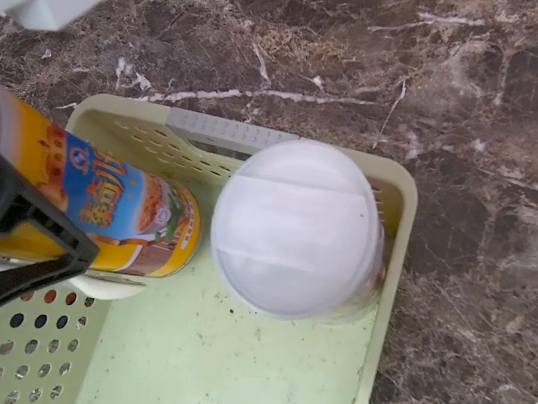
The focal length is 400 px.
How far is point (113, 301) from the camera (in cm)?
29.8
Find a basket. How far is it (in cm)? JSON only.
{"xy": [232, 396], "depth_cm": 26.6}
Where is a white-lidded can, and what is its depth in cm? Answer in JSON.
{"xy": [296, 229], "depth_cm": 15.3}
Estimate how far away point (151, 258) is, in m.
0.238
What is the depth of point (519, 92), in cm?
27.0
